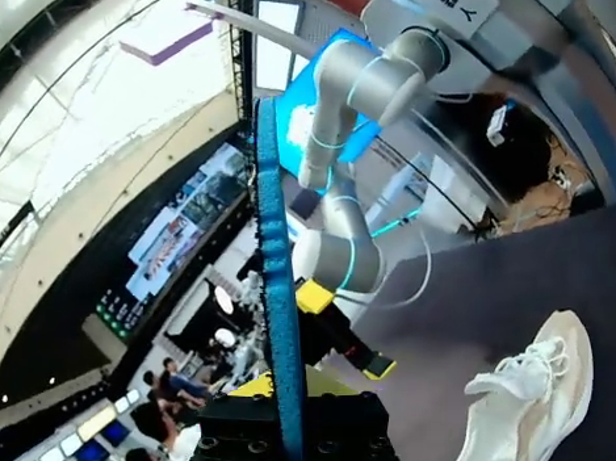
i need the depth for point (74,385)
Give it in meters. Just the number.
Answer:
4.680
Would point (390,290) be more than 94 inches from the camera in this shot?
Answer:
No.
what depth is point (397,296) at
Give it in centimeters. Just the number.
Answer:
89.2
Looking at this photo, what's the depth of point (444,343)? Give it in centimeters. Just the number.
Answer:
50.0
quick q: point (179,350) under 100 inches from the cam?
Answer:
No.
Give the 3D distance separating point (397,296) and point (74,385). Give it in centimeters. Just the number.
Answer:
866.9
